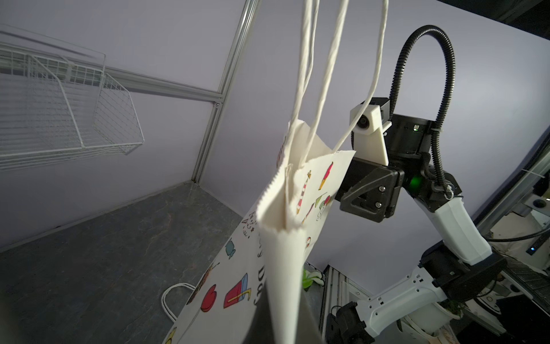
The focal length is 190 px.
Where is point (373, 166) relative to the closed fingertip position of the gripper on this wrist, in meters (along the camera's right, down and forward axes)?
(0.117, -0.054, 0.140)

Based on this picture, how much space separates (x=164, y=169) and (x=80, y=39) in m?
0.435

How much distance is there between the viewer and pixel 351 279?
814mm

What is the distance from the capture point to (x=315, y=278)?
2.307 feet

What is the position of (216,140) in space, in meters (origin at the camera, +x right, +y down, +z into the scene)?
(-0.274, -0.124, 0.874)

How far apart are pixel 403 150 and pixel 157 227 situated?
2.254ft

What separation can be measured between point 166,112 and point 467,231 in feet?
2.632

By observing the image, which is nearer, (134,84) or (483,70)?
(134,84)

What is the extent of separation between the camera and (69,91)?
38.9cm

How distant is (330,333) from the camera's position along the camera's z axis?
0.488 metres

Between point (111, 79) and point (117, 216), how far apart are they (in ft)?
1.226

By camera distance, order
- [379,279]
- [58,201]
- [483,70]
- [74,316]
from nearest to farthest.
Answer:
[74,316]
[58,201]
[483,70]
[379,279]

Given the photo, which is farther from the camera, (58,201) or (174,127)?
(174,127)

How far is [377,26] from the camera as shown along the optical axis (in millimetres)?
614

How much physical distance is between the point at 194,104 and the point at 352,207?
69.3cm

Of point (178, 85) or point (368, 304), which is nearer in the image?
point (368, 304)

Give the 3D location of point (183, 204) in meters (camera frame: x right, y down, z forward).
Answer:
(-0.366, 0.127, 0.751)

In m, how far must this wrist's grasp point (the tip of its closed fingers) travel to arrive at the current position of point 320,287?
0.725

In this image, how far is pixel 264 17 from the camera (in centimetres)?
72.2

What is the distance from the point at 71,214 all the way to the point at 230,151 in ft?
1.703

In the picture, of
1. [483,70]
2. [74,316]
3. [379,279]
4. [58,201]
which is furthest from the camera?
[379,279]

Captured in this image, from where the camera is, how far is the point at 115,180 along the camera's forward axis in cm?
58.3

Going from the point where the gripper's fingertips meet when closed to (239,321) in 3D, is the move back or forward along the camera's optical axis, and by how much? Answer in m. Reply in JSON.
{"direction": "back", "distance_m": 0.030}

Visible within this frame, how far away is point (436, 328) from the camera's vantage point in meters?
0.719

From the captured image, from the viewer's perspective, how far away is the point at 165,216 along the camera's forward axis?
0.667 m

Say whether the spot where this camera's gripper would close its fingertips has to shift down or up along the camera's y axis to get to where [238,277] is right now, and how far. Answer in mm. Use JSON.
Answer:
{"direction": "down", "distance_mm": 19}

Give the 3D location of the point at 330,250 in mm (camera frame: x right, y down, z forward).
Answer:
(224, 317, 809)
